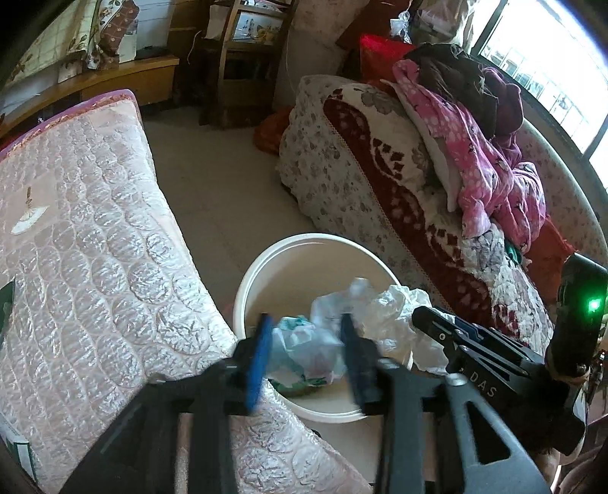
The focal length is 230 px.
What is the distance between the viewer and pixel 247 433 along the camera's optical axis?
11.8 cm

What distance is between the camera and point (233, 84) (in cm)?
89.2

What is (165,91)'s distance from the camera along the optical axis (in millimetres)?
826

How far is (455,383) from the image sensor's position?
63 millimetres

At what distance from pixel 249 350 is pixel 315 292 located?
0.358 metres

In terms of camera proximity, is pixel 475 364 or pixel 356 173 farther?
pixel 356 173

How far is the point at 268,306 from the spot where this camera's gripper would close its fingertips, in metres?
0.340

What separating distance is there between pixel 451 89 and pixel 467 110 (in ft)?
0.232

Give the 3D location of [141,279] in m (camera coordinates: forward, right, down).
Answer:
(0.149, -0.125, 0.014)

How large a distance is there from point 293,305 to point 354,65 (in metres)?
1.330

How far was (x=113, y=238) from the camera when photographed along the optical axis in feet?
0.511

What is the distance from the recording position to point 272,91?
1061mm

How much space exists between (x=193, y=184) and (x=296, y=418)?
2.966ft

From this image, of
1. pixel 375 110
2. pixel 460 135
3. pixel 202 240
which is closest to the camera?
pixel 460 135

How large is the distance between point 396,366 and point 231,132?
4.343ft

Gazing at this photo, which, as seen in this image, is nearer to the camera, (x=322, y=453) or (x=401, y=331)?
(x=322, y=453)

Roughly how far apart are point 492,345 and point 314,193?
0.705m

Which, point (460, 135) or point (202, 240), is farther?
point (202, 240)

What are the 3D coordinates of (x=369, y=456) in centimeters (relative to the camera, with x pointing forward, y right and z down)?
(48.8, 19.6, 57.7)

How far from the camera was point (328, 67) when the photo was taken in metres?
1.048

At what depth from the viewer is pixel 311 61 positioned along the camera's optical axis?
99.9 centimetres

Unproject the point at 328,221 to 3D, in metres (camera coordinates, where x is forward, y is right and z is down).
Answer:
(0.768, 0.082, -0.130)

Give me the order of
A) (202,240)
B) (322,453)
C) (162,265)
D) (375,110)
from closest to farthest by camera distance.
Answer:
1. (322,453)
2. (162,265)
3. (375,110)
4. (202,240)

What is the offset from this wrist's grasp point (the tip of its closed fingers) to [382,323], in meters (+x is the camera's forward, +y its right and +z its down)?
(0.057, 0.068, 0.019)

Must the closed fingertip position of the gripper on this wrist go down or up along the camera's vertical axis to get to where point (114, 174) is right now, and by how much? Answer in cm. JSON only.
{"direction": "up", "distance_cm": 13.4}

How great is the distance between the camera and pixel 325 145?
630 mm

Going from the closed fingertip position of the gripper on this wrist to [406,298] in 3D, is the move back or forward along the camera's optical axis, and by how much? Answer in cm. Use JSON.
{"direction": "forward", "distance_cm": 5.9}
